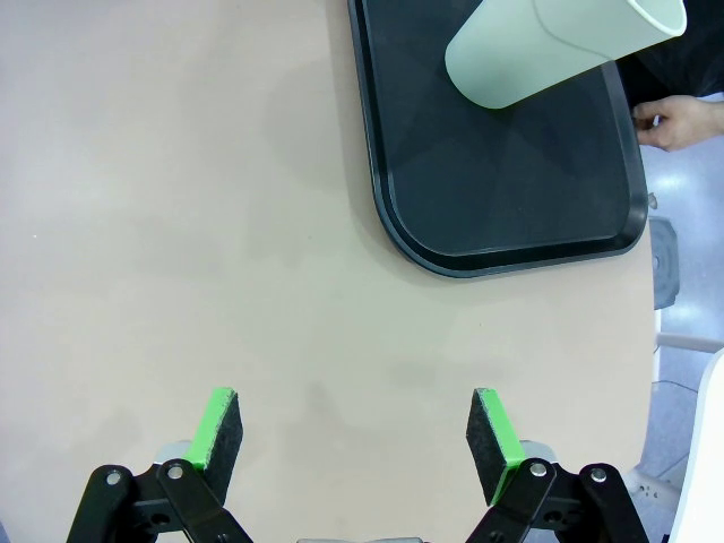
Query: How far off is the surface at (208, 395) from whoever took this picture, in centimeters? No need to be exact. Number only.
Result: 24
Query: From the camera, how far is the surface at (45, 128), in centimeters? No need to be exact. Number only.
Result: 21
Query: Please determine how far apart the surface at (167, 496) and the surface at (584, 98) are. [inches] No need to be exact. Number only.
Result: 16
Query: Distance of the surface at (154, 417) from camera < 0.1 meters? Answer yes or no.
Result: No
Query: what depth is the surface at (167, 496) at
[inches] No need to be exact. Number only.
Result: 3
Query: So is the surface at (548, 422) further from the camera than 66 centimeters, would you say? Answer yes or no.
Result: No
